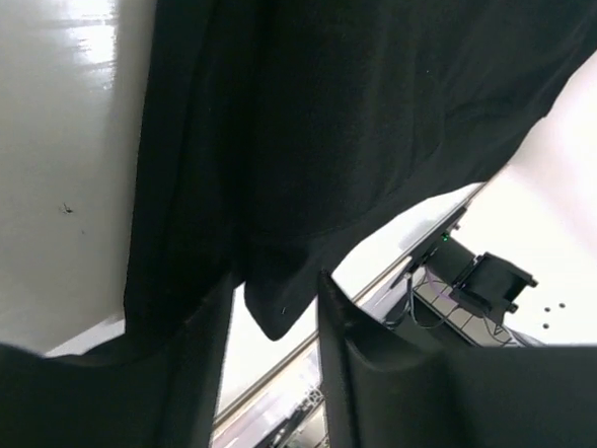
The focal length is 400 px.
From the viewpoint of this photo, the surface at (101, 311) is 0.117 meters away.
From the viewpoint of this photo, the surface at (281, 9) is 0.080 meters away.
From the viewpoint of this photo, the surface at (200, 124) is 0.090 meters away.
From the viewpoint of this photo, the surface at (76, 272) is 0.099 meters away.
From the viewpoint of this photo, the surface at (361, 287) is 0.447 meters away.
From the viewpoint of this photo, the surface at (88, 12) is 0.064 meters away.
